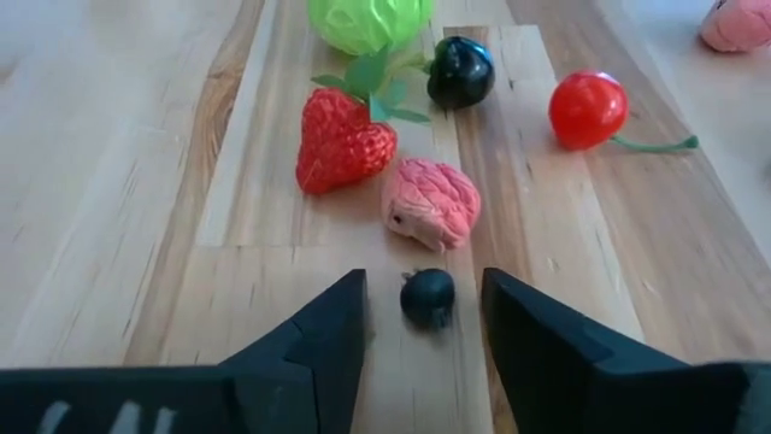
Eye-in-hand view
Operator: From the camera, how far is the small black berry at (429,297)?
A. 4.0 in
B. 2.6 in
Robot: A. 4.0 in
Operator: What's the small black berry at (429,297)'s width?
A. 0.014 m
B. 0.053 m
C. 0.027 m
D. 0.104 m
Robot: A. 0.014 m
